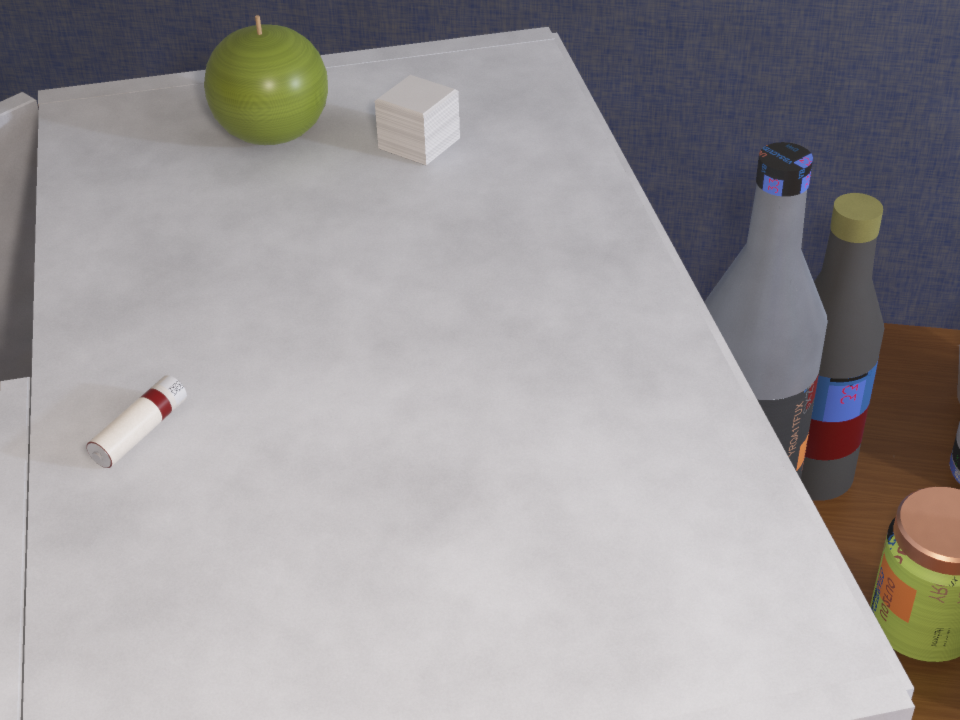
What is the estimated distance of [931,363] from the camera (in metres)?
1.140

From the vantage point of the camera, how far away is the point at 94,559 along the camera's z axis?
58.6 centimetres

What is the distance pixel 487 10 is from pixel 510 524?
919 millimetres

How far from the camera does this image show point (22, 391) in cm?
66.5

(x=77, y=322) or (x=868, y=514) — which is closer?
(x=77, y=322)

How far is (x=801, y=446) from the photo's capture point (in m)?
0.935

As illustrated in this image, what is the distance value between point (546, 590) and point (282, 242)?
267mm

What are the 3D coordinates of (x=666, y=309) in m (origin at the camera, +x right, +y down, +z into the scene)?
(0.090, -0.024, 0.700)

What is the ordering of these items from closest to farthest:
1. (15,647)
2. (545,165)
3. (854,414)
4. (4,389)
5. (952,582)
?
(15,647) → (4,389) → (545,165) → (952,582) → (854,414)

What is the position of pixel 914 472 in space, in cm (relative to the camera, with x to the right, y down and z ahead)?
(31.4, 8.1, 105.0)

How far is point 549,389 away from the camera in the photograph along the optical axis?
0.658 meters

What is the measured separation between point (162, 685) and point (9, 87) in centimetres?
118.9

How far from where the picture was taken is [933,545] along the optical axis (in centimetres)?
86.7

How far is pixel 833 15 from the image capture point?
53.48 inches

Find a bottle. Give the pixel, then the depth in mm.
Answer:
(845,347), 940 mm

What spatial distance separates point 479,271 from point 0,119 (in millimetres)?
323

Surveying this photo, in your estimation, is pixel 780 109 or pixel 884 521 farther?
pixel 780 109

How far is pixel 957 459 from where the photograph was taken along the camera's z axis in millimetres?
1030
